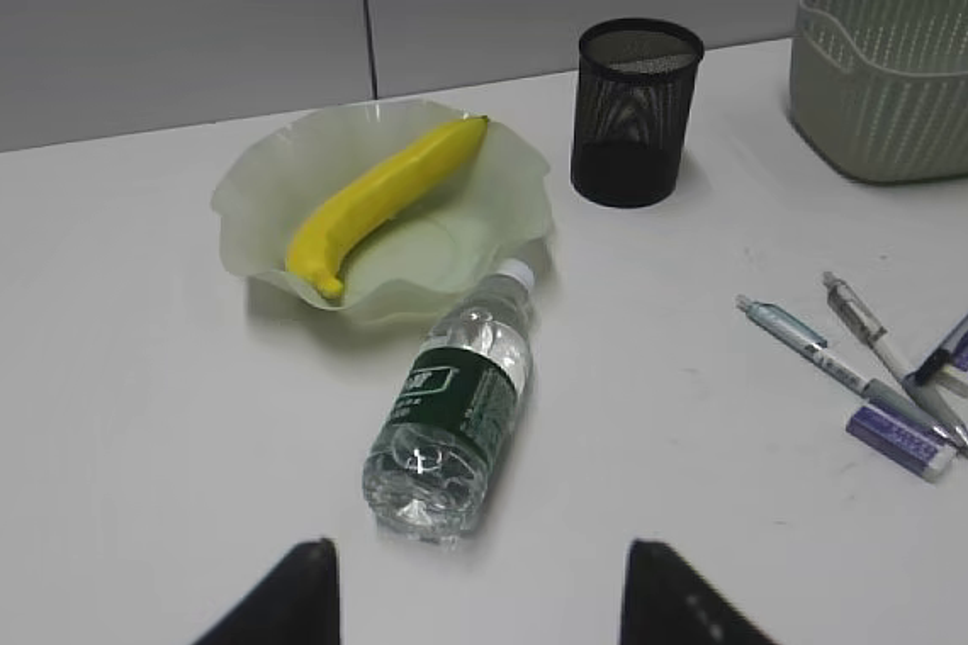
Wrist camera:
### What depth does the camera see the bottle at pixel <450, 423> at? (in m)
0.390 meters

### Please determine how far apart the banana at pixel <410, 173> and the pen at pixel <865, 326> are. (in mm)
299 millimeters

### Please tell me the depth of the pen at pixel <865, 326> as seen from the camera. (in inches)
19.5 inches

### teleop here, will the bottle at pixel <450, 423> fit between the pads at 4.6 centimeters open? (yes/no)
No

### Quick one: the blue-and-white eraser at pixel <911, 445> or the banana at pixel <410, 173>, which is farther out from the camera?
The banana

